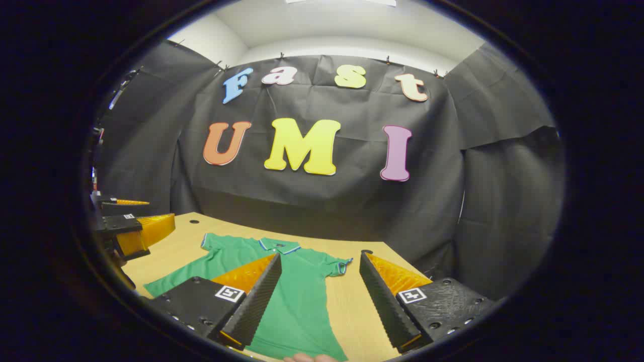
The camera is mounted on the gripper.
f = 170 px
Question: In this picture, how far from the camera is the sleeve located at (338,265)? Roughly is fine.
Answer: 45 cm

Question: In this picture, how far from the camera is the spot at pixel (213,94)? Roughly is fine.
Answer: 77 cm

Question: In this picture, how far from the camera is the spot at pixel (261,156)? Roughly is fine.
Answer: 75 cm

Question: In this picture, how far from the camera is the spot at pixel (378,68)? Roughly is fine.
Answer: 76 cm

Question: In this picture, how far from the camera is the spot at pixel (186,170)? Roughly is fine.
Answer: 71 cm

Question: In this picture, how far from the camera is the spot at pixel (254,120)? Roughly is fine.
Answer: 77 cm

